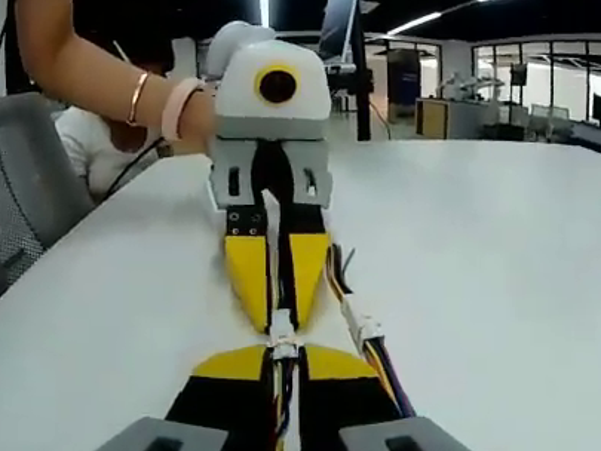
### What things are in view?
Grippers, wires, connectors, table, chair, person

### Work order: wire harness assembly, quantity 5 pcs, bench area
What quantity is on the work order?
5 pcs

### If you measured from the camera, would the spare connector at (364, 330) or point (43, 300) be closer?
the spare connector at (364, 330)

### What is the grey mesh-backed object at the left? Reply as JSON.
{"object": "chair"}

### how far past point (57, 425) is point (51, 340), depth-wise
Roughly is fine.
5 cm

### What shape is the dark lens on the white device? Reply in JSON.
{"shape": "round"}

